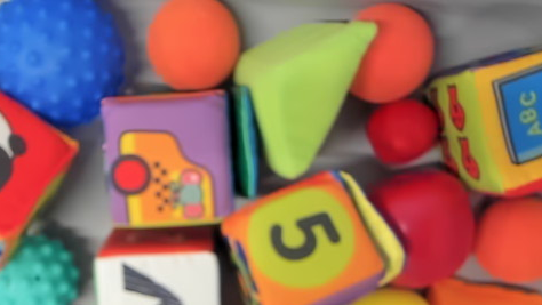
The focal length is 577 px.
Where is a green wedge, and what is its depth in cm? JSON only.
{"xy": [302, 89], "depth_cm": 33.9}
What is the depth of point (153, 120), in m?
0.345
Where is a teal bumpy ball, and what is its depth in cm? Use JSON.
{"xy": [33, 280], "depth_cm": 39.2}
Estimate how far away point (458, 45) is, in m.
0.401
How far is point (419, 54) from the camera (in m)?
0.366
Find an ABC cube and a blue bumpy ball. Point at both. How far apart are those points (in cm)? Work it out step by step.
ABC cube: pixel (504, 118), depth ≈ 35.5 cm
Blue bumpy ball: pixel (56, 50), depth ≈ 33.4 cm
Difference in the image plane ≈ 27.0 cm
Depth difference = 35.5 - 33.4 = 2.1 cm
Distance = √(difference in the image plane² + depth difference²) = √(27.0² + 2.1²) = 27.1 cm
